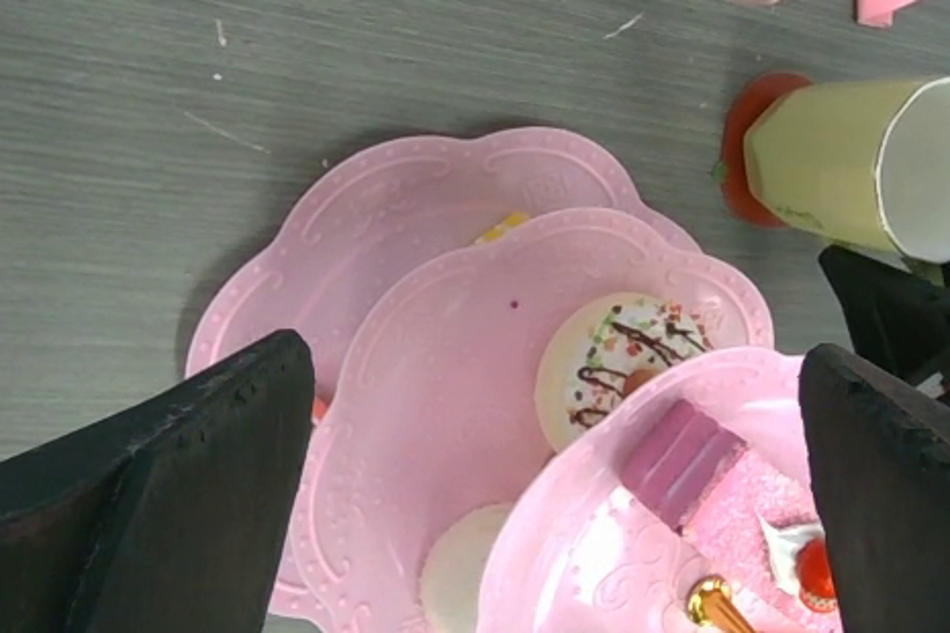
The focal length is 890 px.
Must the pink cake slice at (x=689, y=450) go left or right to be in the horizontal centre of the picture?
Left
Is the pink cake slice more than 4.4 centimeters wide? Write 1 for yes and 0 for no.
0
